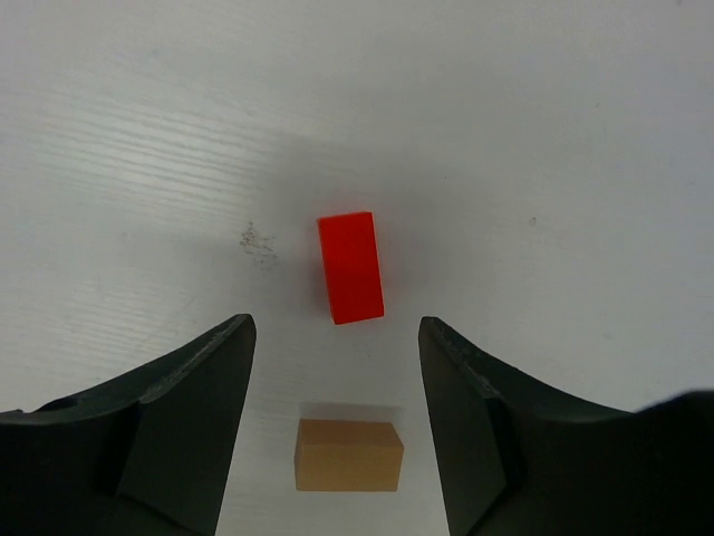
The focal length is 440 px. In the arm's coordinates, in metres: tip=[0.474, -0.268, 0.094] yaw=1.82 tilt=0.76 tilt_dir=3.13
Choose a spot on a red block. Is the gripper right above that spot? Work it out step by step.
Red block: at (350, 259)
Spot straight below the gripper: (310, 289)
Gap right in the picture: about 0.017 m
Gap up in the picture: about 0.016 m
Picture right, in the arm's axes = (cos(yaw), sin(yaw)) = (cos(1.82), sin(1.82)) = (-0.247, 0.969)
Picture up, in the arm's axes = (-sin(yaw), cos(yaw)) = (-0.969, -0.247)
Move = gap right * picture right + gap up * picture up = 0.017 * (-0.247, 0.969) + 0.016 * (-0.969, -0.247) = (-0.020, 0.013) m
Goal = tip + move = (0.474, -0.268) + (-0.020, 0.013) = (0.454, -0.255) m
Distance to move = sqrt((-0.020)^2 + 0.013^2) = 0.024 m
Lined up (within 0.02 m)? 0.024 >= 0.02, so no
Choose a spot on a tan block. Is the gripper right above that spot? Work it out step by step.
Tan block: at (340, 455)
Spot straight below the gripper: (310, 289)
Gap right in the picture: about 0.010 m
Gap up in the picture: about -0.075 m
Picture right, in the arm's axes = (cos(yaw), sin(yaw)) = (cos(1.82), sin(1.82)) = (-0.247, 0.969)
Picture up, in the arm's axes = (-sin(yaw), cos(yaw)) = (-0.969, -0.247)
Move = gap right * picture right + gap up * picture up = 0.010 * (-0.247, 0.969) + (-0.075) * (-0.969, -0.247) = (0.070, 0.028) m
Goal = tip + move = (0.474, -0.268) + (0.070, 0.028) = (0.544, -0.240) m
Distance to move = sqrt(0.070^2 + 0.028^2) = 0.075 m
Lined up (within 0.02 m)? 0.075 >= 0.02, so no
